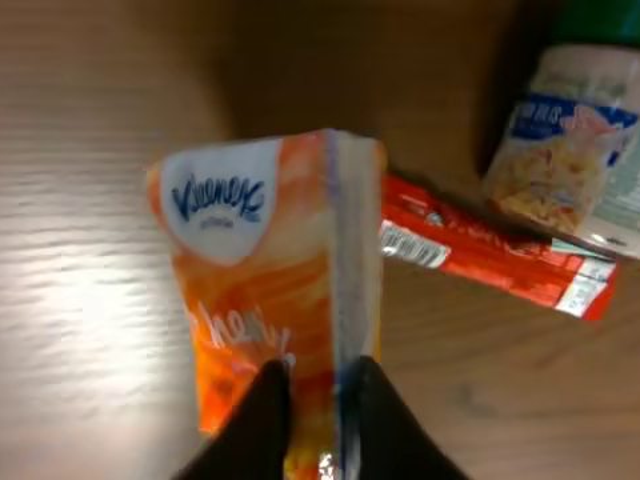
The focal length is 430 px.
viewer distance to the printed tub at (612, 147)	135 millimeters
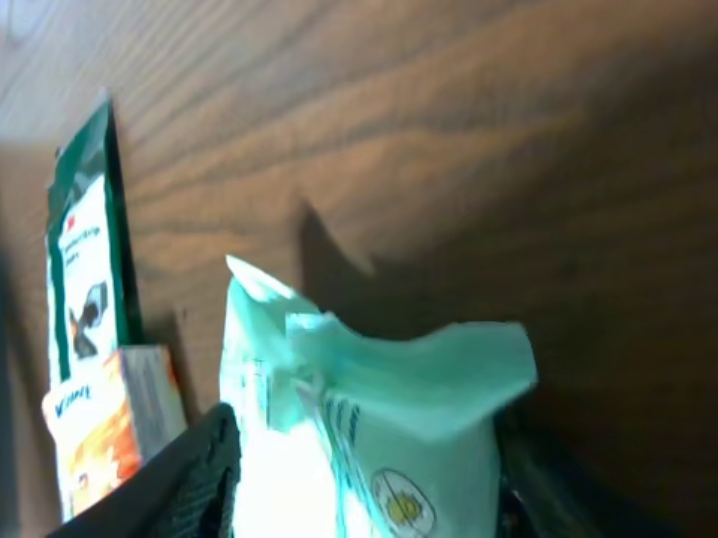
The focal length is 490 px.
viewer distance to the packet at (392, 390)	93 millimeters
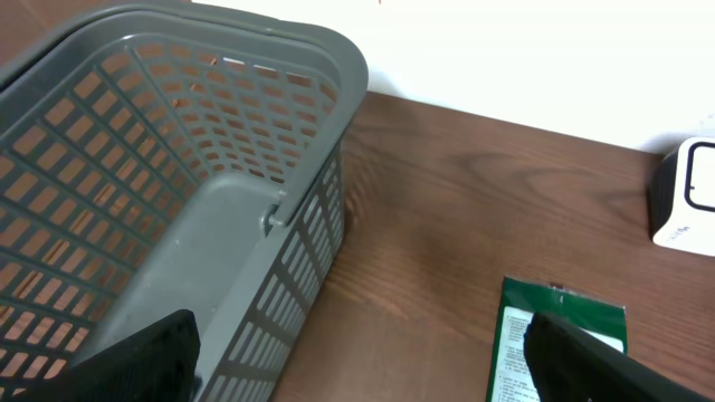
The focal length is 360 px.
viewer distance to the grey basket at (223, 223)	518 millimeters
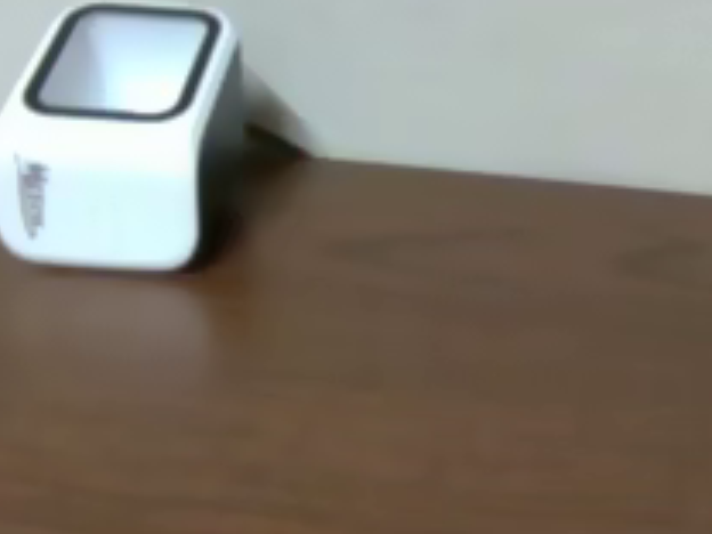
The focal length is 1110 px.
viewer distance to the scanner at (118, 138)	494 millimeters
